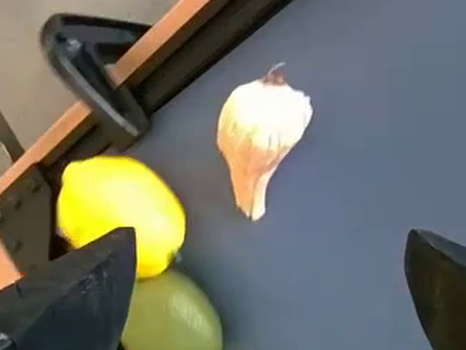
1. The lemon at (121, 210) vs the garlic bulb at (258, 142), closer to tool tip?
The garlic bulb.
